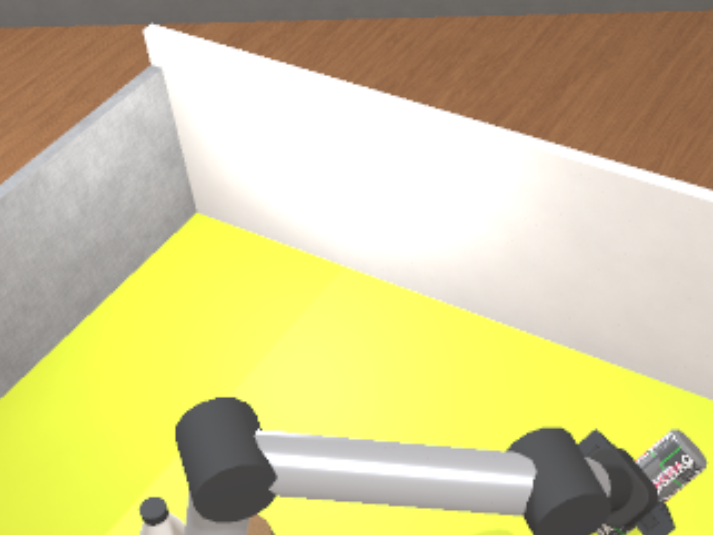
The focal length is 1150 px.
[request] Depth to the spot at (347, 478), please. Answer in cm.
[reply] 92.7 cm.
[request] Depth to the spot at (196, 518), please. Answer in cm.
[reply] 96.5 cm.
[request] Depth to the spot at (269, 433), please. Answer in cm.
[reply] 94.4 cm.
